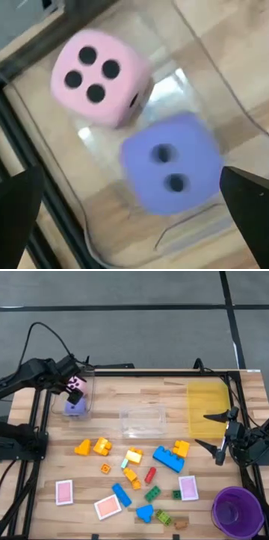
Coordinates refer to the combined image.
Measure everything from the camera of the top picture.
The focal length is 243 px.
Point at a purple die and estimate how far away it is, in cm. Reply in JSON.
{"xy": [171, 164], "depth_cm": 20.6}
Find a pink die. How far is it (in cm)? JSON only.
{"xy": [100, 68], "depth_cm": 21.5}
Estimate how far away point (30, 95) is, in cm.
32.6
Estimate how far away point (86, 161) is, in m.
0.312
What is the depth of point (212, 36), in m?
0.276
